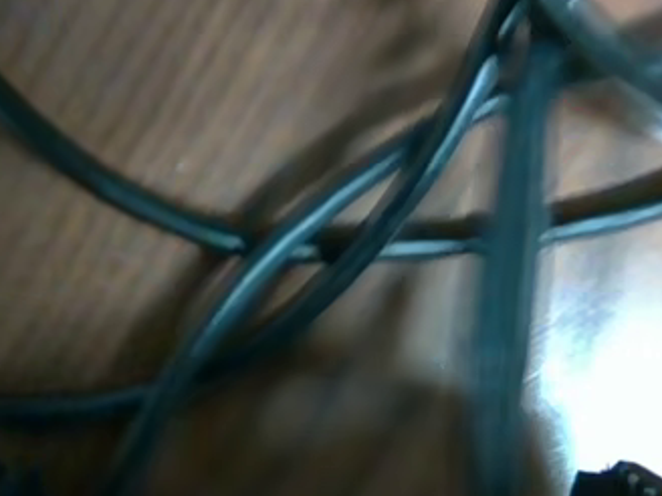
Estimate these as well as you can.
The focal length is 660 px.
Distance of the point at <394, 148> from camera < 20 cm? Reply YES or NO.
YES.
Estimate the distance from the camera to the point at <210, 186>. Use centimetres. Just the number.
10.0
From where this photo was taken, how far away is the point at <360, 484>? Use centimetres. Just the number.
10.1
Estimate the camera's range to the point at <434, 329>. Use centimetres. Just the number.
10.3
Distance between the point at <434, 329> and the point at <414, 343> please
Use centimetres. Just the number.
0.4
